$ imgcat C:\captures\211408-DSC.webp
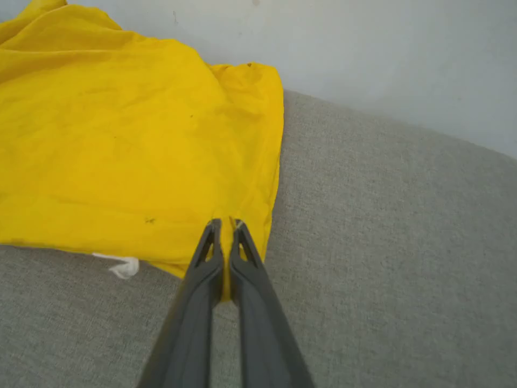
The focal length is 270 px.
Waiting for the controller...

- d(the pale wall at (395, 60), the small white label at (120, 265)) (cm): 41.2
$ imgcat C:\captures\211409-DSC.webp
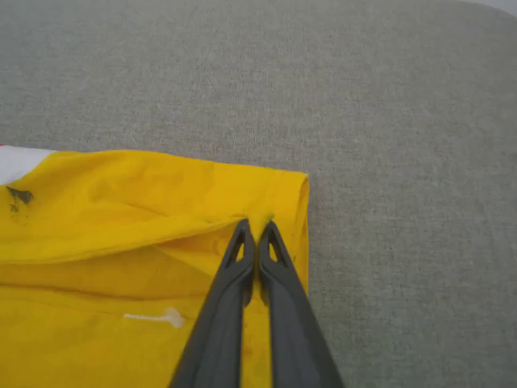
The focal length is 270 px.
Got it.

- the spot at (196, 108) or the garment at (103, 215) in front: garment at (103, 215)
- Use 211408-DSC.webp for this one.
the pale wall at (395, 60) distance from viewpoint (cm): 37.3
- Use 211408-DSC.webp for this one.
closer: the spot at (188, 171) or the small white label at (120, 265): small white label at (120, 265)
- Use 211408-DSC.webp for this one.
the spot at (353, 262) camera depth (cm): 20.0
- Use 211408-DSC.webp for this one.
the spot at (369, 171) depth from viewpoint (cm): 25.7
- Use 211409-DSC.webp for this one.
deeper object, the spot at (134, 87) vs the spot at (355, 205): spot at (134, 87)
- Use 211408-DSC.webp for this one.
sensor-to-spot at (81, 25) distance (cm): 26.7
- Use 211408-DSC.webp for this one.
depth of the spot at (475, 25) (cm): 32.1
